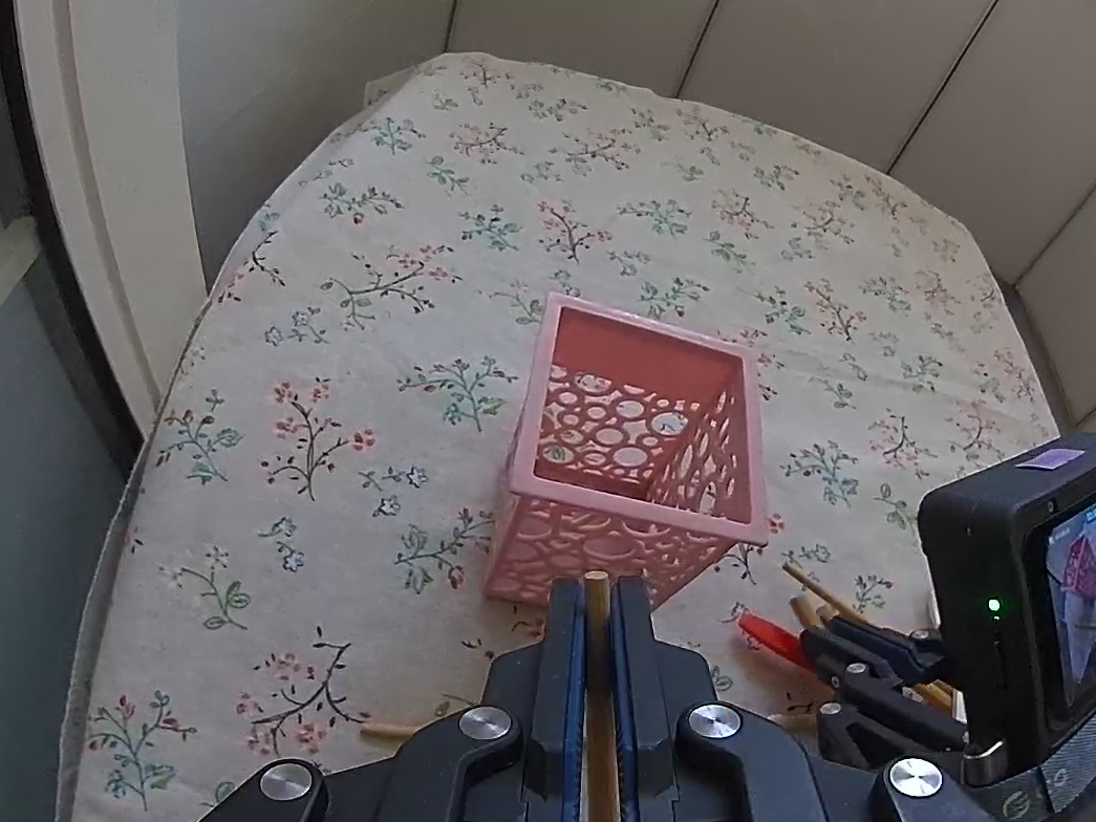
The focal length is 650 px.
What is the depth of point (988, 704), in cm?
12.1
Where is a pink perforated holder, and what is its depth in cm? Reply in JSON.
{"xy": [636, 457], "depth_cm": 27.8}
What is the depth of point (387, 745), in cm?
20.7
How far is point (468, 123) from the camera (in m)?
0.44
